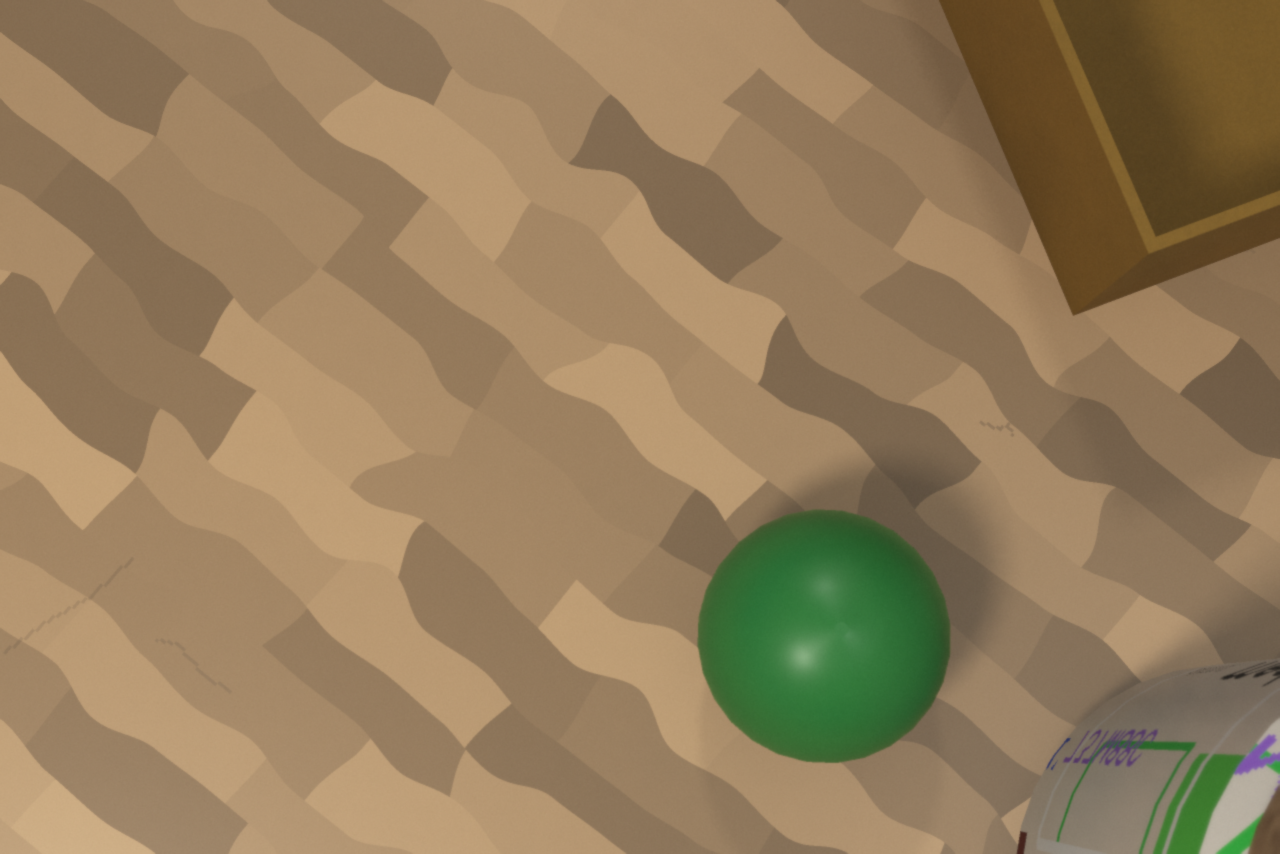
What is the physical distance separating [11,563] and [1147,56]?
8.44 inches

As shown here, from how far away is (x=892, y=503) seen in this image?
32.4cm

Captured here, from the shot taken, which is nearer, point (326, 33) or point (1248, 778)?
point (1248, 778)

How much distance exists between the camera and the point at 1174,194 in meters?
0.33

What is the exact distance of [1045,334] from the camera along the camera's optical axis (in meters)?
0.33

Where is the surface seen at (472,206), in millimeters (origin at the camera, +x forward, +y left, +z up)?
(329, 29, 38)

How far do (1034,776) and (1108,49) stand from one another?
127 mm

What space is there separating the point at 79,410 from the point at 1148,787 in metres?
0.18

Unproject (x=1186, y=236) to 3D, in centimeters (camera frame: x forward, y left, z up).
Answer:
(28.7, -8.3, 2.9)

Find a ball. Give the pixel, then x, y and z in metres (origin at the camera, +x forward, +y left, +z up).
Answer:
(824,636), at (0.280, -0.027, -0.031)

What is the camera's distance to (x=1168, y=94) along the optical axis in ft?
1.10

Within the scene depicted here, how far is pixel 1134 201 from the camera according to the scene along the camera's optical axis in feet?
0.94

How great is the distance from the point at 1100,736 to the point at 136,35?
0.20 m

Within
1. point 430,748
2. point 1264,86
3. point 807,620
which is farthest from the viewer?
point 1264,86

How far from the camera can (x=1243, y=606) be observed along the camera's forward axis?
32.3 cm

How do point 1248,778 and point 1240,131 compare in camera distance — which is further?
point 1240,131

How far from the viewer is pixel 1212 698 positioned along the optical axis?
0.26 meters

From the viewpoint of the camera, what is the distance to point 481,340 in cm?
32.6
